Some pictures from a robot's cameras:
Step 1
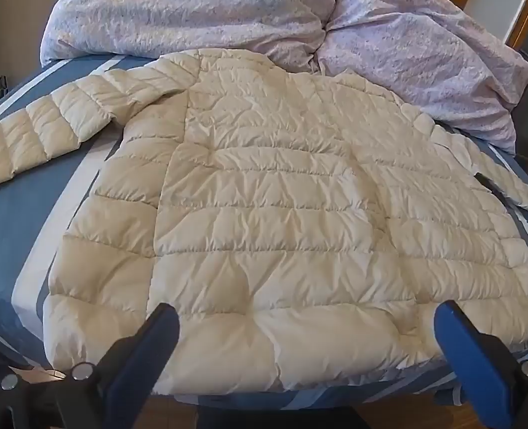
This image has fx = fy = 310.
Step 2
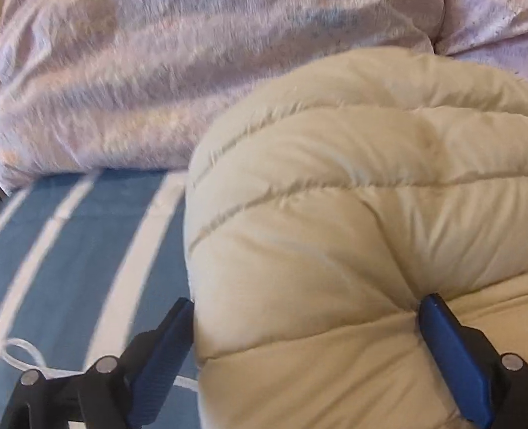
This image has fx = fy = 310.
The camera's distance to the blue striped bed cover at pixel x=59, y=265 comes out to 9 in.
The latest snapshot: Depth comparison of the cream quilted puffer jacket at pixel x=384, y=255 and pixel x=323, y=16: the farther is pixel x=323, y=16.
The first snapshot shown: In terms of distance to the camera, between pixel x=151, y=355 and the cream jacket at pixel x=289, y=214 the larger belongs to the cream jacket at pixel x=289, y=214.
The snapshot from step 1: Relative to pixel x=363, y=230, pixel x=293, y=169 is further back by 2 in.
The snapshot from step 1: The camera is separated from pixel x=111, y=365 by 3 in.
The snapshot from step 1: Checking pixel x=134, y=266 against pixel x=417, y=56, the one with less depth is pixel x=134, y=266.
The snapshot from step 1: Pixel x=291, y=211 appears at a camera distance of 11 in.
